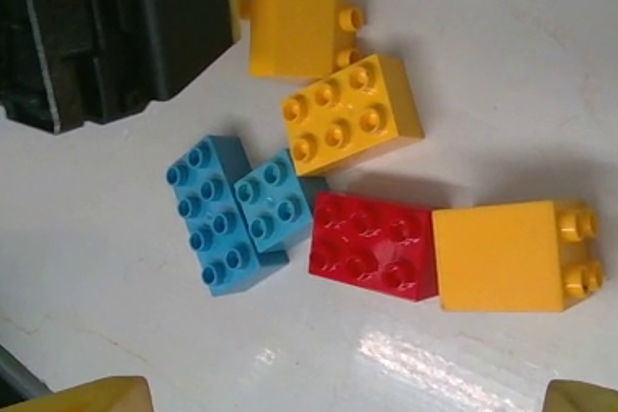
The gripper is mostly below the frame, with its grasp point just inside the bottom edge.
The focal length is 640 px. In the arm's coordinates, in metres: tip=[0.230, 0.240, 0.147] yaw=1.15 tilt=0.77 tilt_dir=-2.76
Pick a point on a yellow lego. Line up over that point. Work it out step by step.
Yellow lego: pixel (507, 257)
Going straight down, the gripper lands at: (558, 312)
Gap right in the image ≈ -0.015 m
Gap up in the image ≈ 0.015 m
Image right, in the arm's axes = (cos(yaw), sin(yaw)) = (cos(1.15), sin(1.15)) = (0.408, 0.913)
Image up, in the arm's axes = (-sin(yaw), cos(yaw)) = (-0.913, 0.408)
Move = gap right × image right + gap up × image up = -0.015 × (0.408, 0.913) + 0.015 × (-0.913, 0.408) = (-0.020, -0.008) m
Target = tip + move = (0.230, 0.240) + (-0.020, -0.008) = (0.210, 0.232) m
Length of the move = √((-0.020)² + (-0.008)²) = 0.022 m
Lined up to begin with (within 0.02 m)? 0.022 ≥ 0.02, so no
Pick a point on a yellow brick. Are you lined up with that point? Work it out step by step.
Yellow brick: pixel (358, 113)
Going straight down, the gripper lands at: (558, 312)
Gap right in the image ≈ -0.072 m
Gap up in the image ≈ 0.063 m
Image right, in the arm's axes = (cos(yaw), sin(yaw)) = (cos(1.15), sin(1.15)) = (0.408, 0.913)
Image up, in the arm's axes = (-sin(yaw), cos(yaw)) = (-0.913, 0.408)
Move = gap right × image right + gap up × image up = -0.072 × (0.408, 0.913) + 0.063 × (-0.913, 0.408) = (-0.087, -0.040) m
Target = tip + move = (0.230, 0.240) + (-0.087, -0.040) = (0.143, 0.200) m
Length of the move = √((-0.087)² + (-0.040)²) = 0.096 m
Lined up (within 0.02 m)? 0.096 ≥ 0.02, so no
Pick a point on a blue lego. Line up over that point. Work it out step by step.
Blue lego: pixel (201, 179)
Going straight down, the gripper lands at: (558, 312)
Gap right in the image ≈ -0.157 m
Gap up in the image ≈ 0.042 m
Image right, in the arm's axes = (cos(yaw), sin(yaw)) = (cos(1.15), sin(1.15)) = (0.408, 0.913)
Image up, in the arm's axes = (-sin(yaw), cos(yaw)) = (-0.913, 0.408)
Move = gap right × image right + gap up × image up = -0.157 × (0.408, 0.913) + 0.042 × (-0.913, 0.408) = (-0.102, -0.126) m
Target = tip + move = (0.230, 0.240) + (-0.102, -0.126) = (0.128, 0.114) m
Length of the move = √((-0.102)² + (-0.126)²) = 0.162 m
Lined up to begin with (within 0.02 m)? 0.162 ≥ 0.02, so no
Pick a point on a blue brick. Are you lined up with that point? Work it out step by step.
Blue brick: pixel (278, 200)
Going straight down, the gripper lands at: (558, 312)
Gap right in the image ≈ -0.113 m
Gap up in the image ≈ 0.032 m
Image right, in the arm's axes = (cos(yaw), sin(yaw)) = (cos(1.15), sin(1.15)) = (0.408, 0.913)
Image up, in the arm's axes = (-sin(yaw), cos(yaw)) = (-0.913, 0.408)
Move = gap right × image right + gap up × image up = -0.113 × (0.408, 0.913) + 0.032 × (-0.913, 0.408) = (-0.075, -0.090) m
Target = tip + move = (0.230, 0.240) + (-0.075, -0.090) = (0.155, 0.150) m
Length of the move = √((-0.075)² + (-0.090)²) = 0.117 m
Lined up (within 0.02 m)? 0.117 ≥ 0.02, so no
